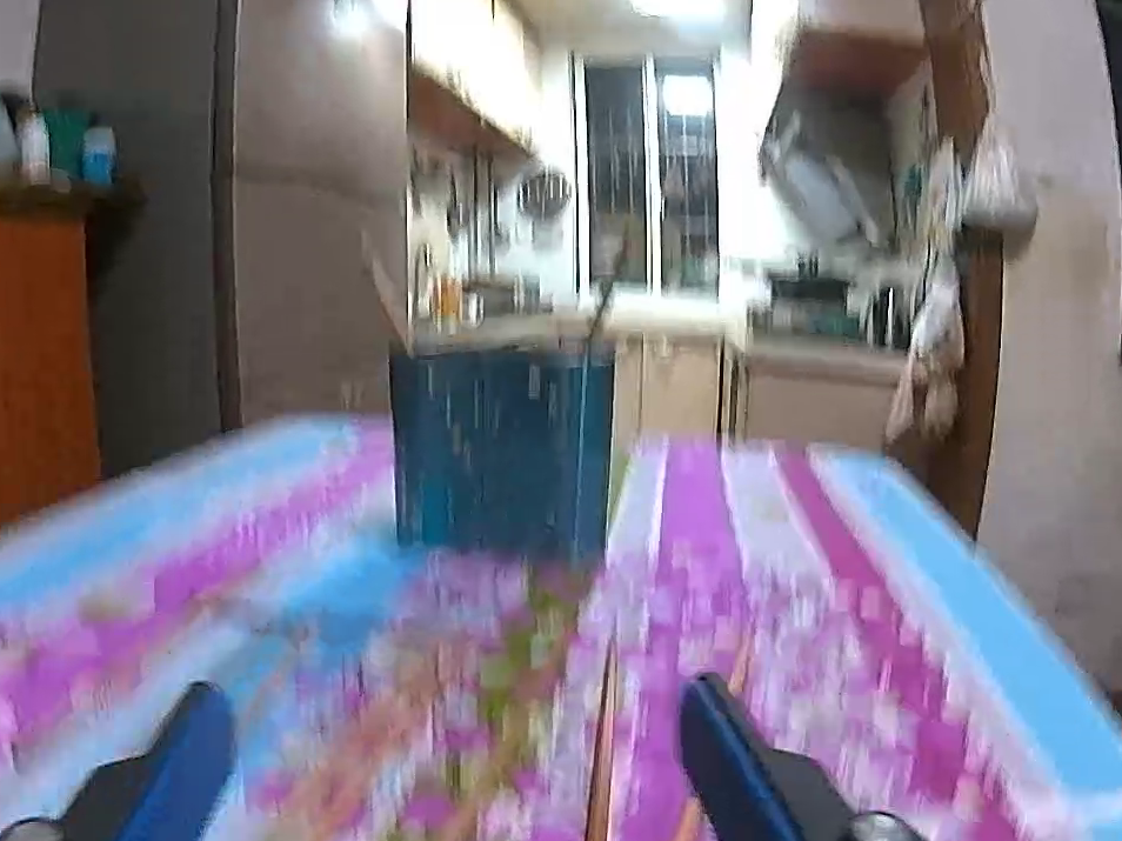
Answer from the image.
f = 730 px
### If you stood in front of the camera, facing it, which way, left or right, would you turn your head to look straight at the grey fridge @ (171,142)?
right

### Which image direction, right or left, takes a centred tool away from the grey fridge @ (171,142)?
right

